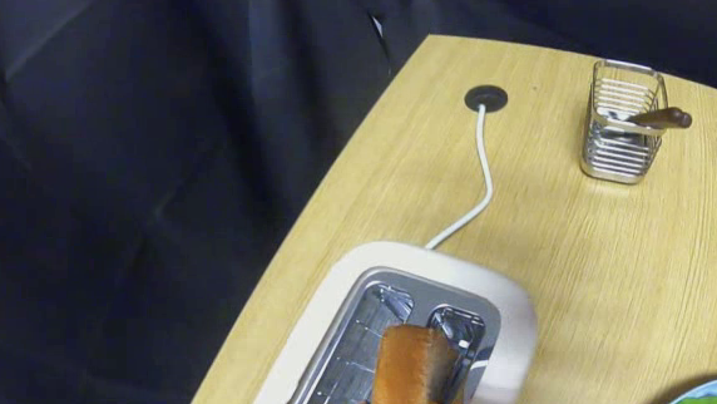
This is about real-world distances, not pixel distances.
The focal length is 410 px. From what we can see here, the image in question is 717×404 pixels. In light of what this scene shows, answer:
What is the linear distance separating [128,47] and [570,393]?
2.560ft

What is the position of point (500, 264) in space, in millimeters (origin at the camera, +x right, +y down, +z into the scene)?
(137, 67, 376)

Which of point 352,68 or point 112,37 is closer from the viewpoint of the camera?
point 112,37

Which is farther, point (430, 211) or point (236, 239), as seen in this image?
point (236, 239)

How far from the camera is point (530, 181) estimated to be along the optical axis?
0.416 m

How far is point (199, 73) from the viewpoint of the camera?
0.683m

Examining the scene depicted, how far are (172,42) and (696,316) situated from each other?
2.765 feet

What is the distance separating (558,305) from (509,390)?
0.661 ft

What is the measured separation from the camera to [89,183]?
21.62 inches

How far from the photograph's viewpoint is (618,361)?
10.93 inches

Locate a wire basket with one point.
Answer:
[616,127]

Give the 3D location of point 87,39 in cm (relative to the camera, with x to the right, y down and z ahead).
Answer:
(-42.2, -29.9, 48.3)

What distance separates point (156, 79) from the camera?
0.610 m

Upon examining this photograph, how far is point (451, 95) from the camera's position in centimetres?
53.8

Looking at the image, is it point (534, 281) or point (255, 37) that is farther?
point (255, 37)

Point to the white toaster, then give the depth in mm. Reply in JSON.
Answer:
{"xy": [507, 328], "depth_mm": 182}

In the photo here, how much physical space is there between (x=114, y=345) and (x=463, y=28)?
100.3 centimetres

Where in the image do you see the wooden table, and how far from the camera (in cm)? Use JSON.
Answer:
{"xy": [651, 279], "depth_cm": 30.7}

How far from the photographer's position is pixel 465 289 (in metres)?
0.202

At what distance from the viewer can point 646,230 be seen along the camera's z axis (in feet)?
1.102
